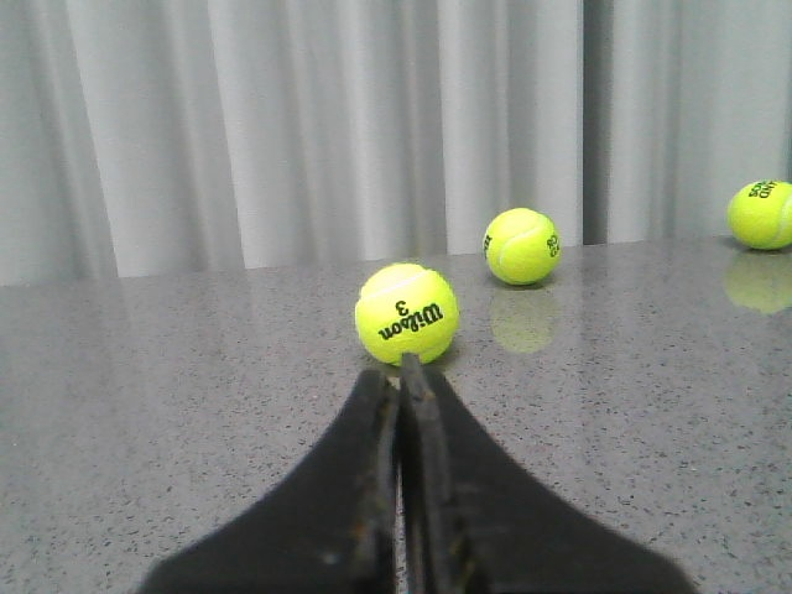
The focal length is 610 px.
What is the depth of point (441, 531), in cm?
7.4
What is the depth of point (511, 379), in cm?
37.3
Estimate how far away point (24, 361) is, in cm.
47.6
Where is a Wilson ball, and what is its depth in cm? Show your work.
Position in the image: (406, 313)
Edges: (354, 314), (459, 314)
Size in pixels = 459 − 354 = 105 px
Real size ≈ 6.8 cm
Distance from the camera = focal length × real size ÷ size in pixels = 610 × 6.8 ÷ 105 = 39.5 cm
